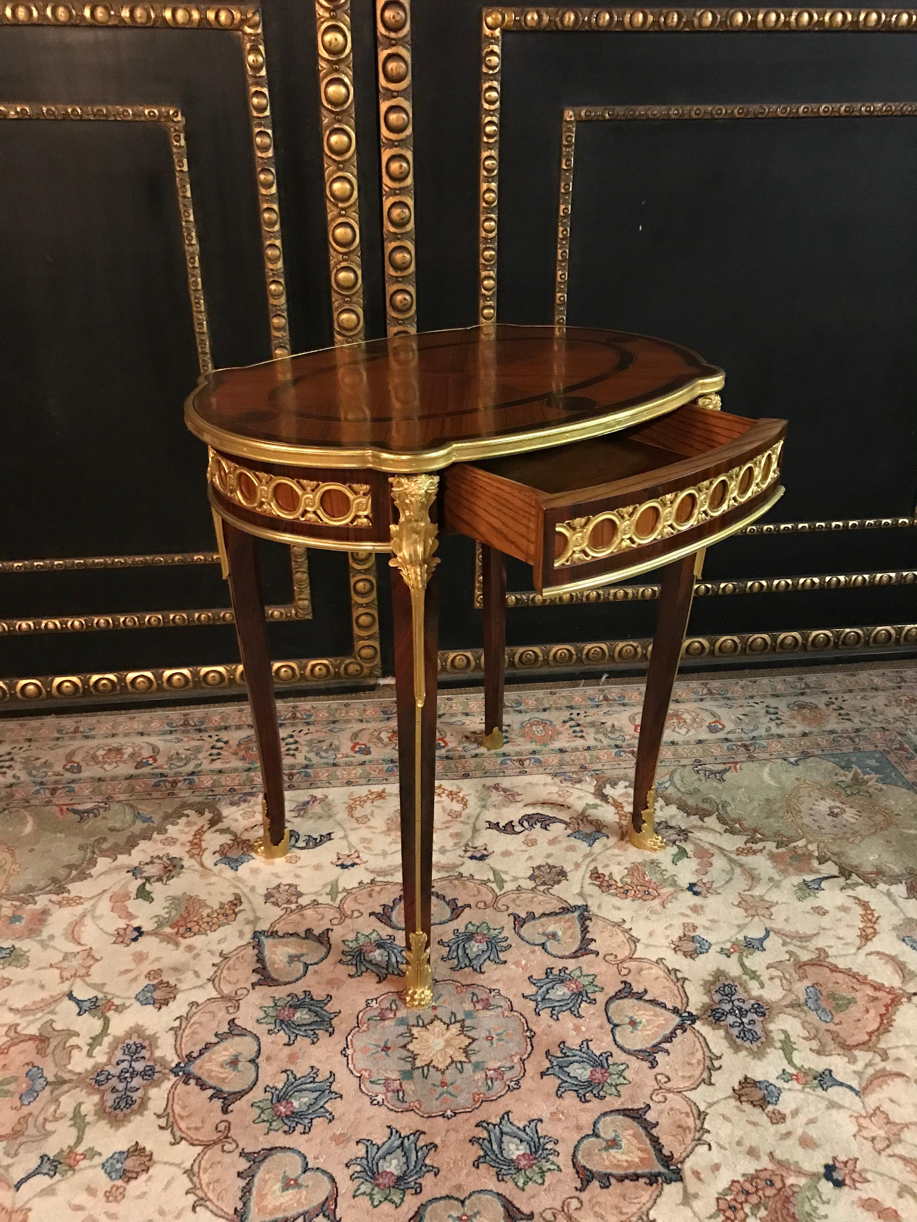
Quick one: depth of the cabriole table leg at (414, 714), in metres?
about 1.169 m
Need the rosewood veneer top at (443, 397)'s length. Measure in metres.
about 0.618 m
Depth of the carved gilt ornament at (290, 495) from the viewer, in metres?
about 1.119 m
Seen from the camera, which is farther off, the open drawer at (620, 496) or the rosewood veneer top at (443, 397)?
the rosewood veneer top
i need the depth for the gilt bronze edge trim at (452, 449)
Measure in metres.
about 1.058 m
